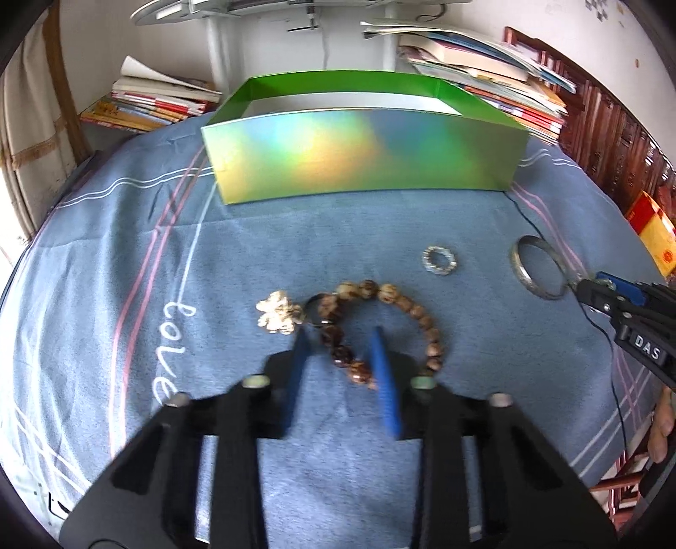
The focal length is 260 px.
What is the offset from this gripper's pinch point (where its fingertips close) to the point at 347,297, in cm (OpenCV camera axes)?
(0.6, -1.9, 0.7)

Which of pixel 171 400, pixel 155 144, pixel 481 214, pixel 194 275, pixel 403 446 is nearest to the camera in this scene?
pixel 171 400

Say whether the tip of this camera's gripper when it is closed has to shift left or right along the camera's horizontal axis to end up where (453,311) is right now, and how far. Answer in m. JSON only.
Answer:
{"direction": "right", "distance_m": 0.068}

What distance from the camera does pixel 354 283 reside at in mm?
153

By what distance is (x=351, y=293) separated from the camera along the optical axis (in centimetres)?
13.8

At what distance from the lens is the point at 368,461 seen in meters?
0.091

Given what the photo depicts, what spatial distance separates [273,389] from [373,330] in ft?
0.208

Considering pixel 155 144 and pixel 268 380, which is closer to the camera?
pixel 268 380

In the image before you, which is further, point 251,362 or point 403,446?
point 251,362

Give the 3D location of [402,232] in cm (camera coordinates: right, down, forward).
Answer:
(4.6, -2.5, 17.9)

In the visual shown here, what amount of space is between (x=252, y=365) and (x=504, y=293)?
0.519 feet

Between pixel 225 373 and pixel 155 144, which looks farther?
pixel 155 144

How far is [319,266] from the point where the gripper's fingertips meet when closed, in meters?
0.048

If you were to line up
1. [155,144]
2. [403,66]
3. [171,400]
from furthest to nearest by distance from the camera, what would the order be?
[403,66]
[155,144]
[171,400]

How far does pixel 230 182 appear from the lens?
18.1 centimetres

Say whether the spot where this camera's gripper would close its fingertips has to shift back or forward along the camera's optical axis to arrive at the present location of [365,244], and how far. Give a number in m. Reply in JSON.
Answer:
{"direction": "forward", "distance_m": 0.042}

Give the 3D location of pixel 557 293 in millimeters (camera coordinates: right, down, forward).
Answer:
(166, 19, 143)

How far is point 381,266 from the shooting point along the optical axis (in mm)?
160

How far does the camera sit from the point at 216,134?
0.485ft

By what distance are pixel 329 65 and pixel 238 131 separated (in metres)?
0.466

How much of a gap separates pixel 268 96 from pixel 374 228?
0.853ft

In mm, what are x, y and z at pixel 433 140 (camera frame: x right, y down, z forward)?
(73, -98, 173)

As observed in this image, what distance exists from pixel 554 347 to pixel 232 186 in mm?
259

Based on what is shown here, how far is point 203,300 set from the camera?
143mm

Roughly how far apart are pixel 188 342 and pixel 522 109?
559 mm

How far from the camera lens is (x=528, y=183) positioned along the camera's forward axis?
0.229 metres

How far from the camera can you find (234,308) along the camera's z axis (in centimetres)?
14.1
